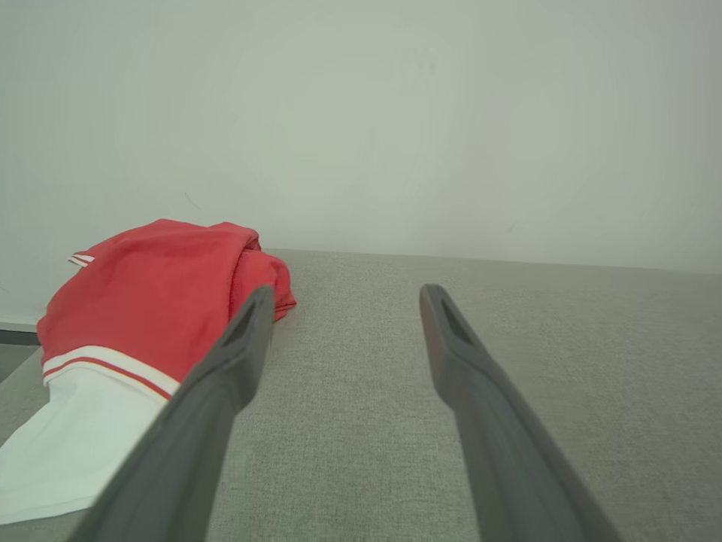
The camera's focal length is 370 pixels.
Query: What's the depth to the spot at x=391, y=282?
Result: approximately 42.3 centimeters
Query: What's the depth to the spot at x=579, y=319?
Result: approximately 37.4 centimeters
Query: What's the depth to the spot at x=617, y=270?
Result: approximately 50.5 centimeters
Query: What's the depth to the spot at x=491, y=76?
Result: approximately 55.9 centimeters
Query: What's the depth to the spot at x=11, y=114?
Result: approximately 56.5 centimeters
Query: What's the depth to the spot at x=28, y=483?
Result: approximately 20.2 centimeters
